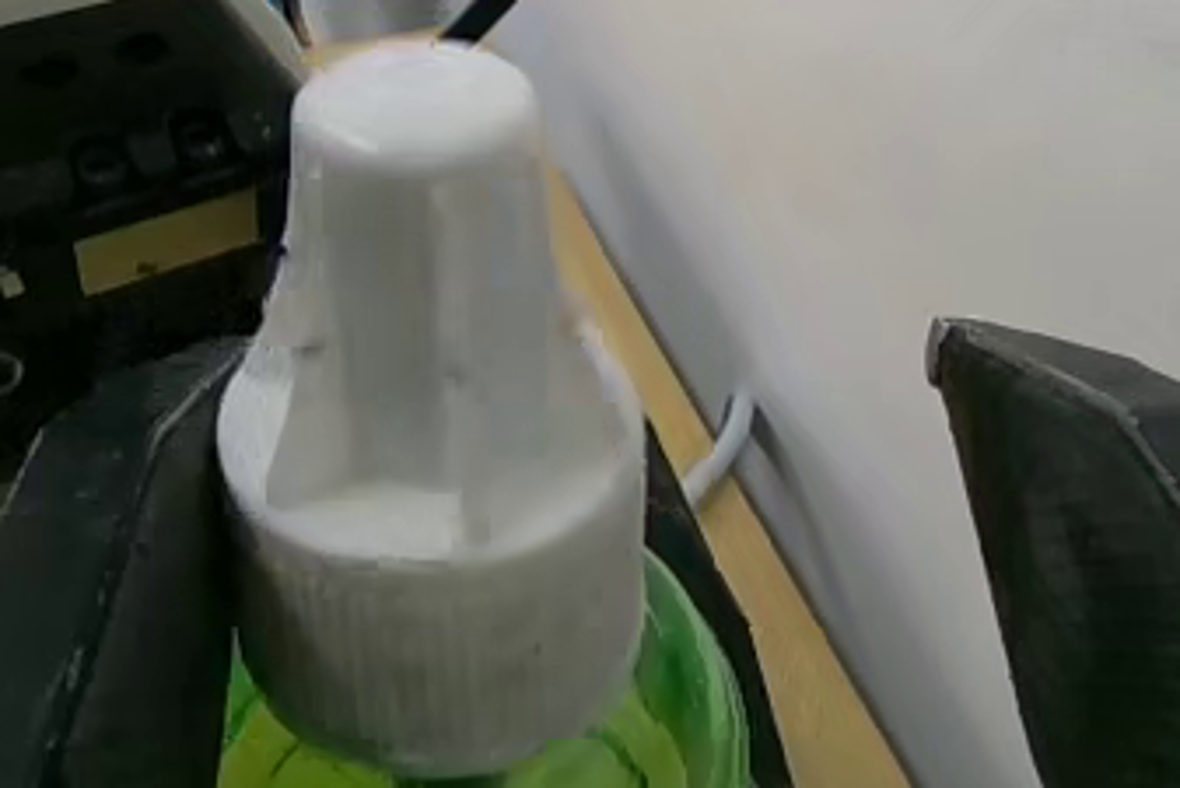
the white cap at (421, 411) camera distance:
8.2 cm.
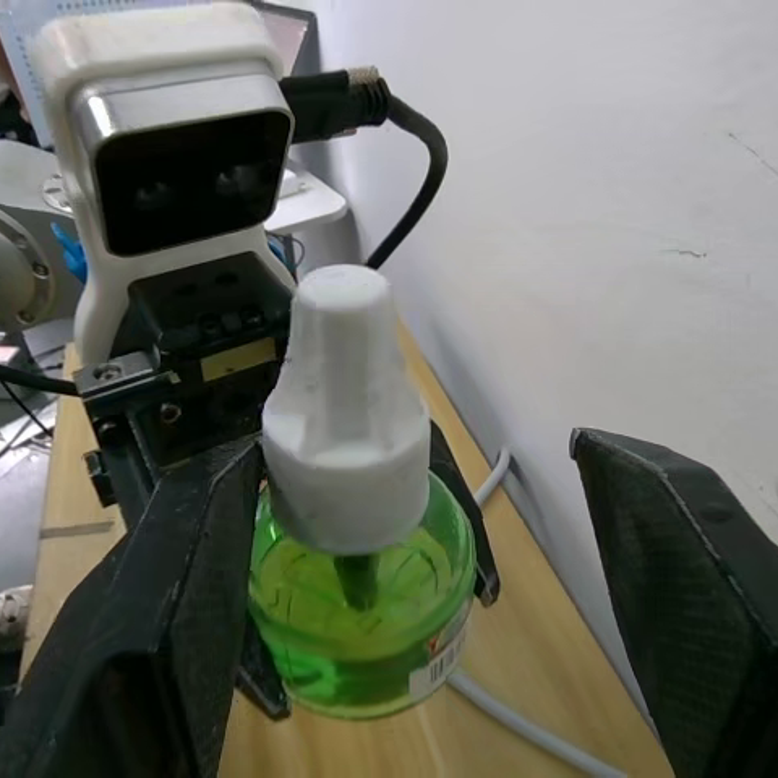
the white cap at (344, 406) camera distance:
9.1 cm.
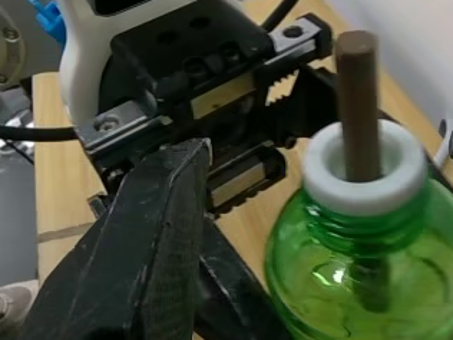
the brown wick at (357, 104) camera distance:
9.7 cm.
